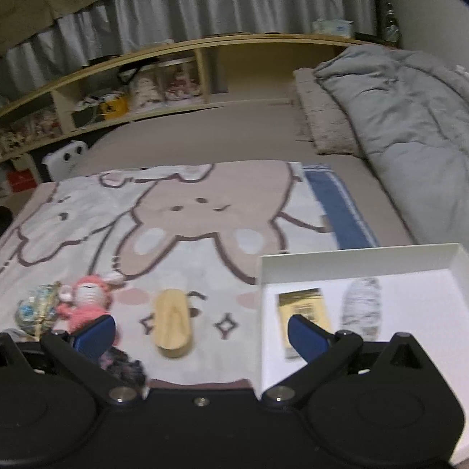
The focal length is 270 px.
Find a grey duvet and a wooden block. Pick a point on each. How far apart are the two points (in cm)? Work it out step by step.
Grey duvet: pixel (415, 126), depth ≈ 42.4 cm
Wooden block: pixel (173, 321), depth ≈ 31.8 cm
Gap across the image ≈ 63.8 cm
Depth gap = 42.4 - 31.8 = 10.6 cm
Distance = sqrt(gap across the image^2 + depth gap^2) = sqrt(63.8^2 + 10.6^2) = 64.7 cm
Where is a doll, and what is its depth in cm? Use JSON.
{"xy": [88, 299], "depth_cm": 32.6}
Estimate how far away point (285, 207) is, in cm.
46.2
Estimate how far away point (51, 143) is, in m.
1.16
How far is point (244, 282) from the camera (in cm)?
36.6
